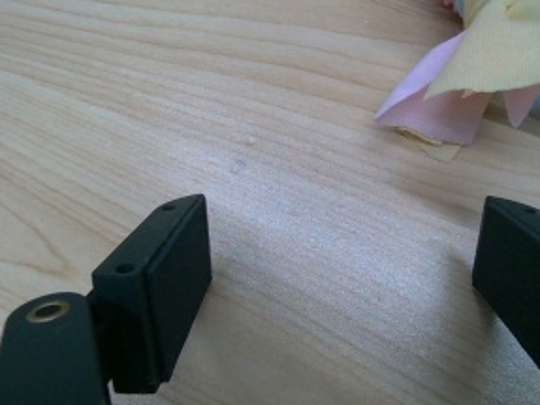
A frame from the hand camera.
Depth-wise, of the spot at 206,2 and the spot at 198,353, the nearer is the spot at 198,353.
Measured point to point, the cloth tails at 524,68 and the spot at 76,277 are 0.119m apart.
The distance from the camera to the cloth tails at 524,68 is 0.085m.
